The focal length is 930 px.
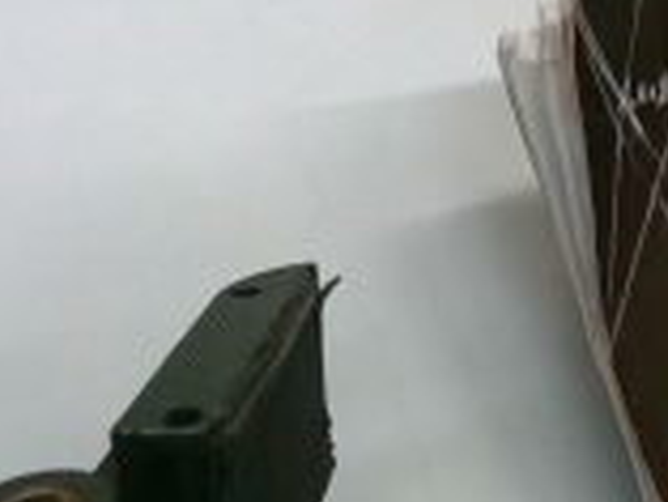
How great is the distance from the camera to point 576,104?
149 millimetres

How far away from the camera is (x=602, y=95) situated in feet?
0.492

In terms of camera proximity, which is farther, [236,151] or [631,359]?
[236,151]

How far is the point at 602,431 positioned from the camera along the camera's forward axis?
0.544 feet

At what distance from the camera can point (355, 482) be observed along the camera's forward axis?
0.160m

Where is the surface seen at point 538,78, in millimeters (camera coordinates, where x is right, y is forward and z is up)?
(34, 151, 29)

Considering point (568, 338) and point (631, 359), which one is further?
point (568, 338)

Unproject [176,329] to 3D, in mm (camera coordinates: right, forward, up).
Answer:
(-28, 177, -15)

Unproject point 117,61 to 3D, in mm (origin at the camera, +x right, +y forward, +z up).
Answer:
(-47, 215, 42)

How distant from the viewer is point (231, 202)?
0.194 metres

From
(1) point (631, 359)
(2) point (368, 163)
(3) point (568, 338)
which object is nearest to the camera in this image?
(1) point (631, 359)

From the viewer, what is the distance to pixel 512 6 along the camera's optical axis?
23.3 centimetres

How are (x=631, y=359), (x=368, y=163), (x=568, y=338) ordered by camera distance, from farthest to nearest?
(x=368, y=163)
(x=568, y=338)
(x=631, y=359)

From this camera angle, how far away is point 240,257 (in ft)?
0.612

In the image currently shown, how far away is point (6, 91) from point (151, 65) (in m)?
0.030

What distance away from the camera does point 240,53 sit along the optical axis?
0.219 meters

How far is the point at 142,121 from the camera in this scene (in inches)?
8.10

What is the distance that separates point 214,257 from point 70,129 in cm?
4.4

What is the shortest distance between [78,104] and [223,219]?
43 mm

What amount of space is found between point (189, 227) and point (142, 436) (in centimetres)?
12.4

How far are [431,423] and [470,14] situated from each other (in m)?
0.112

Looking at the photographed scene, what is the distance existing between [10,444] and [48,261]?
3.7 cm

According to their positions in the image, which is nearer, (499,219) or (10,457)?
(10,457)
